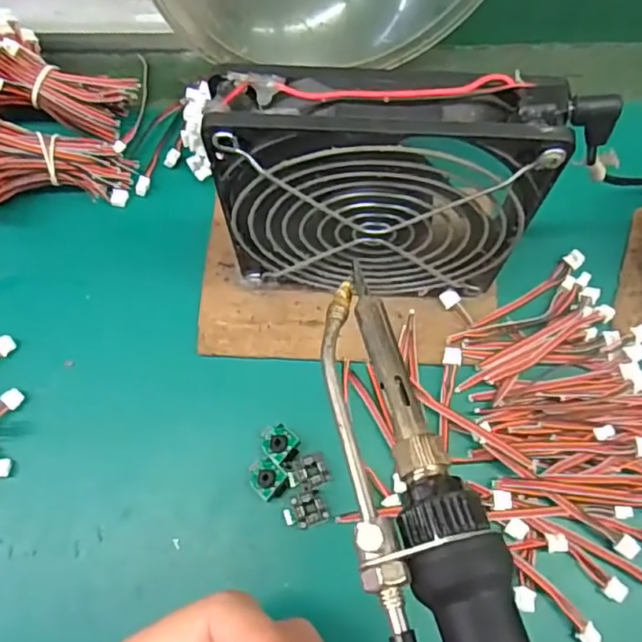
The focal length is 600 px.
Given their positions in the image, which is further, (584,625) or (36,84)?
(36,84)

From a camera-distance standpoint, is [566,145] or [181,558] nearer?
[566,145]

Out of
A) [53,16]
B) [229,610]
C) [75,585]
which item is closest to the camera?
[229,610]

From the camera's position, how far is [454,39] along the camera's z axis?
0.356 meters

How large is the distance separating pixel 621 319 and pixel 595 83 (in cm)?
14.9

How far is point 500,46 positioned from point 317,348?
0.712ft

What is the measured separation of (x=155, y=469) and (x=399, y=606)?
0.567ft

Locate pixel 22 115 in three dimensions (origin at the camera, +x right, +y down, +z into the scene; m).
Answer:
(-0.167, -0.115, 0.335)

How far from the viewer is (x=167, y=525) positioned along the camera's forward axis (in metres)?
0.263

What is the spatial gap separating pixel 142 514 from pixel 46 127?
0.215 m

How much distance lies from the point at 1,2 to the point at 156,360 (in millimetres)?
227

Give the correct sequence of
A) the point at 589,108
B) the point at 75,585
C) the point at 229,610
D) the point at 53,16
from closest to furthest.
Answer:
1. the point at 229,610
2. the point at 589,108
3. the point at 75,585
4. the point at 53,16

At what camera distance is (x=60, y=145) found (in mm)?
307

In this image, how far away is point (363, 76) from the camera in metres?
0.196

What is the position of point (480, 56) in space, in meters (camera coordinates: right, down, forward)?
(0.094, -0.156, 0.355)

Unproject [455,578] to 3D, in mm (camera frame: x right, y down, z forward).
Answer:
(29, 55, 129)

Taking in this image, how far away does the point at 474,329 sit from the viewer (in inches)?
11.29

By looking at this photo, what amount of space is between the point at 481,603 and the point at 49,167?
282 mm

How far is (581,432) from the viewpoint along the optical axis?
266 mm

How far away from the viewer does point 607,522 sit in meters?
0.256

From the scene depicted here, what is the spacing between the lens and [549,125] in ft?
0.617

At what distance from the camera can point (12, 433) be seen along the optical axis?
0.927 feet

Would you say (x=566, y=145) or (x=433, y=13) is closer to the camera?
(x=566, y=145)
